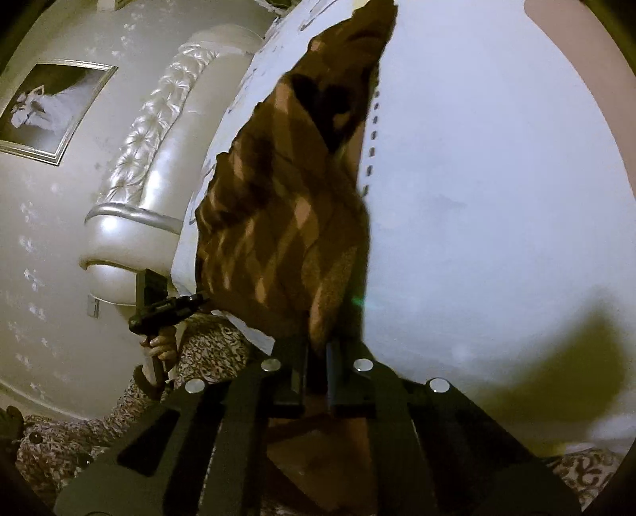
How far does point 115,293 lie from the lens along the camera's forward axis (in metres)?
0.847

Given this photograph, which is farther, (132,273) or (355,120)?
(132,273)

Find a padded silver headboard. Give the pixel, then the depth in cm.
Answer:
(151, 131), 95.1 cm

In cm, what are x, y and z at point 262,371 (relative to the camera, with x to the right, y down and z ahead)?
(-2.0, 4.1, 7.9)

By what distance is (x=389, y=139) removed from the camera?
125mm

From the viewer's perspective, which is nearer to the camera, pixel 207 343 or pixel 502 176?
pixel 502 176

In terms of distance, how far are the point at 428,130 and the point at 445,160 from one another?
0.91 inches

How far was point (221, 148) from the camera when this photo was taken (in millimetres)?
732

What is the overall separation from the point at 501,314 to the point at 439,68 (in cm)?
13.8

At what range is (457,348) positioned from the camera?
0.243 ft

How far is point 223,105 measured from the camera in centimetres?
108.8

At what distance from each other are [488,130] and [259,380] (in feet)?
0.440

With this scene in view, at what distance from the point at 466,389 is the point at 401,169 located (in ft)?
0.344

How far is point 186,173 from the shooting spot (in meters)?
1.002

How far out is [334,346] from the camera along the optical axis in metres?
0.096

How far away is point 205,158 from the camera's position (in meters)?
1.009

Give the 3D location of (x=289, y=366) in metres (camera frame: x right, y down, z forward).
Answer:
(-0.010, 0.042, 0.085)

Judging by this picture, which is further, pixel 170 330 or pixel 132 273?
pixel 132 273
